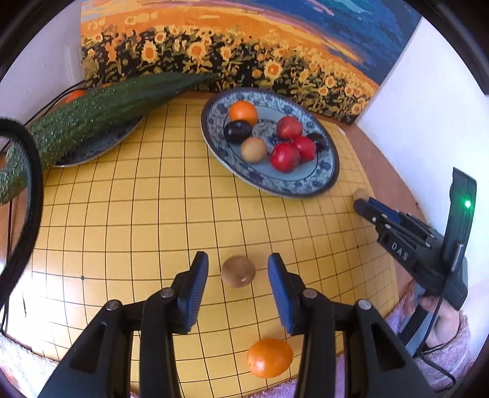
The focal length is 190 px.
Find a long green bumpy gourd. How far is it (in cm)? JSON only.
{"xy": [106, 100], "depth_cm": 12.0}
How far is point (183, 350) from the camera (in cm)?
10.8
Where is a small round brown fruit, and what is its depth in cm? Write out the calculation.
Pixel: (238, 271)
Edges: (221, 271), (255, 271)
Size in pixels = 255 - 221 = 34 px
Real size ≈ 2.4 cm
Depth = focal length · real size / size in pixels = 190 · 2.4 / 34 = 13.4 cm
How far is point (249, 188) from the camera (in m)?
0.180
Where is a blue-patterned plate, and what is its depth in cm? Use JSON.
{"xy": [316, 176], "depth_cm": 20.1}
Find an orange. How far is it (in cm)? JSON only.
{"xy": [270, 357], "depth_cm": 9.7}
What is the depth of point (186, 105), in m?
0.207
